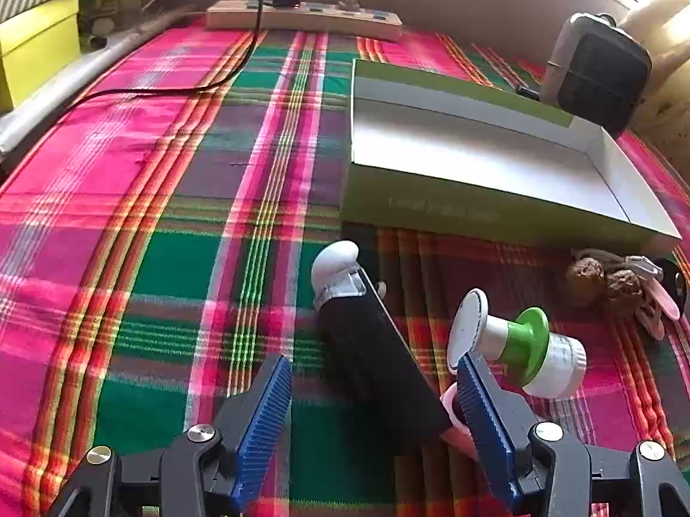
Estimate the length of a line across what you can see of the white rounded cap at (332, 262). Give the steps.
Physical span ~ 2.2 cm
Opposite edges: (311, 279), (356, 244)
Span in the image = sqrt((356 - 311)**2 + (279 - 244)**2) = 57 px
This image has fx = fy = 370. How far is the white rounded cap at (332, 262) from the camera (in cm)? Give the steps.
Distance from the camera = focal length * physical span / span in the image = 370 * 2.2 / 57 = 14.3 cm
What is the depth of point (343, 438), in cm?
12.0
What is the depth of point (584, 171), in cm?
28.3
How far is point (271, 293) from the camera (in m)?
0.151
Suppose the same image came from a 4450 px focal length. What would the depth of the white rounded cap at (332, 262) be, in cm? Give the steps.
Distance from the camera = focal length * physical span / span in the image = 4450 * 2.2 / 57 = 171.8 cm
